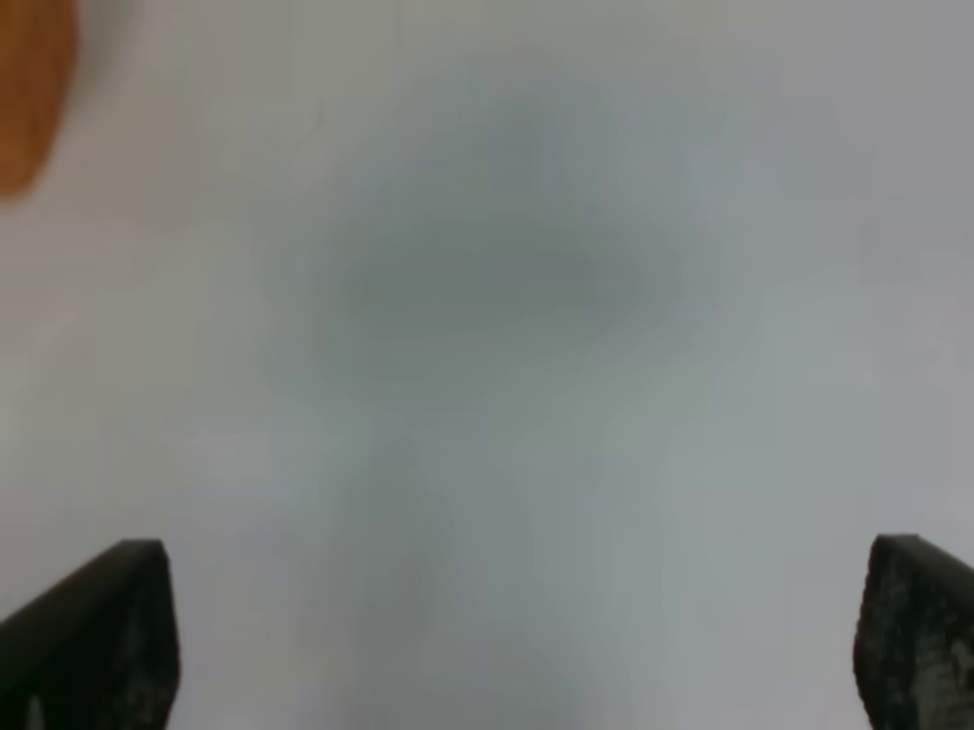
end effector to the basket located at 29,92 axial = 0.304 meters.
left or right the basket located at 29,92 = Left.
